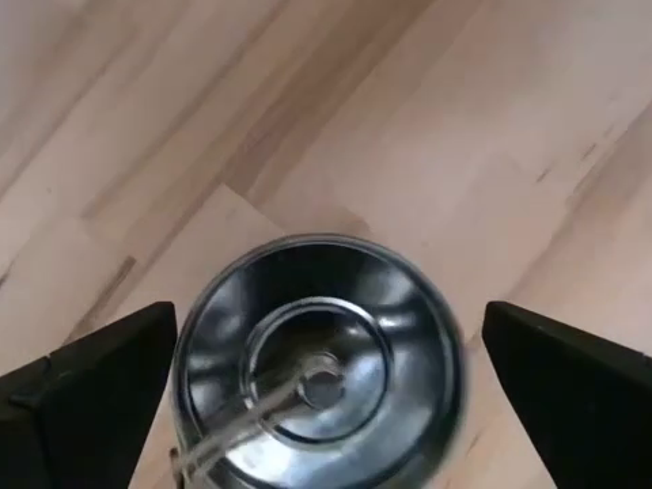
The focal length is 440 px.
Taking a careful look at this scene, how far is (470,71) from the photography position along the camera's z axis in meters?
0.21

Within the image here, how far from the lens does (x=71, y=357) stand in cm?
7.2

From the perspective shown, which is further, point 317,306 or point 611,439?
point 317,306

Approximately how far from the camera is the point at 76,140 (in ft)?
0.61

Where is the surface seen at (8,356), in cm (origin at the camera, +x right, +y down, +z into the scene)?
(-14.1, 5.0, 18.3)

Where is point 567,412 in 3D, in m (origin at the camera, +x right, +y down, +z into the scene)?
(0.044, 0.031, 0.082)

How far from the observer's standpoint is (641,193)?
8.69 inches

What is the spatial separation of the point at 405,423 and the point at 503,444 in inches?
4.92

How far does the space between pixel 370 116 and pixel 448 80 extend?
0.04m

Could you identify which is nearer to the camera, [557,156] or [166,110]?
[166,110]

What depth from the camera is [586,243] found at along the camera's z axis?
8.56 inches

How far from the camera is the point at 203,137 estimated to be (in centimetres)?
19.4

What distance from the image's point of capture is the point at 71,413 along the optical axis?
0.06 m

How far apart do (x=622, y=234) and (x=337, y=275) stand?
175 millimetres

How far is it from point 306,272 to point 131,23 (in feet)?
0.51

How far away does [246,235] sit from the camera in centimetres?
19.7

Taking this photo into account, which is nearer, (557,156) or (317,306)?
(317,306)

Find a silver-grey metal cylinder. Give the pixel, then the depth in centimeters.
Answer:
(318,360), 11.2 centimeters
